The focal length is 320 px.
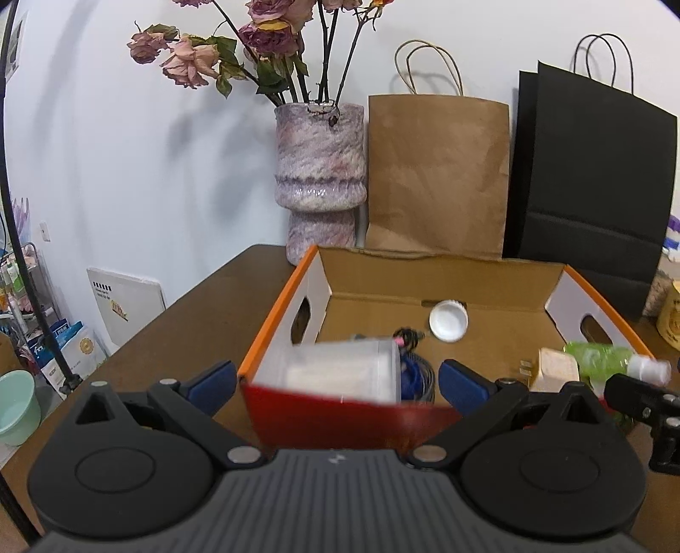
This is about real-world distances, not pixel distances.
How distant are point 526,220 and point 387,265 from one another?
19.1 centimetres

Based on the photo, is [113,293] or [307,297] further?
[113,293]

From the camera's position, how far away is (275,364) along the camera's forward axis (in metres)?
0.216

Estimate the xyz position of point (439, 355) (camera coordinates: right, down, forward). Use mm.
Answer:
(102, 71, 302)

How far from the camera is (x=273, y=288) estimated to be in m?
0.428

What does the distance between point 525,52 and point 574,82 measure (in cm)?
12.6

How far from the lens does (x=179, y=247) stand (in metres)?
0.689

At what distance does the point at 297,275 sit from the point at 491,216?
285mm

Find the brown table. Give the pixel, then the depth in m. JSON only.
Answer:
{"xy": [204, 323], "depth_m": 0.347}

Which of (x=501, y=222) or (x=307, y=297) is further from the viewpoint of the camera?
(x=501, y=222)

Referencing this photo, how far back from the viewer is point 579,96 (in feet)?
0.847

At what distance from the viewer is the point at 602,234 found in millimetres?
314

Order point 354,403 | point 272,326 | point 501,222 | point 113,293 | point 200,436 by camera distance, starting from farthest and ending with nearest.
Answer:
point 113,293
point 501,222
point 272,326
point 354,403
point 200,436

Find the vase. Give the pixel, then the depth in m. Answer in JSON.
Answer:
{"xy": [320, 179], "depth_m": 0.393}

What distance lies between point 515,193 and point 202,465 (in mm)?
463

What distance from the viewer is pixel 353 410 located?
16.6 cm

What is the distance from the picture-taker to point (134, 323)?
0.882m

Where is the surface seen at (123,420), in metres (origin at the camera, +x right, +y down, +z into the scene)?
(-0.055, 0.035, 0.062)

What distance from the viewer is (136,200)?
0.666 metres
